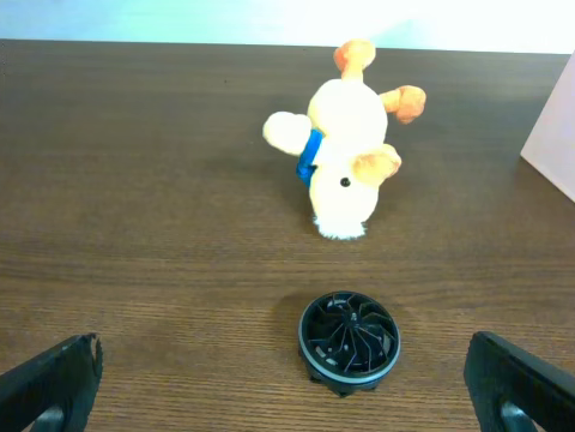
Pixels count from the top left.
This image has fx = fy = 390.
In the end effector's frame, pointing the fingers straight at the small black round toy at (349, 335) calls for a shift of 3.3 centimeters to the right and 6.8 centimeters down.
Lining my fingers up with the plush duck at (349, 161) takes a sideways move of 4.4 centimeters to the right.
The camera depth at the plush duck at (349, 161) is 26.7 centimeters.
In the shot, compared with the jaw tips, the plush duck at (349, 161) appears higher.
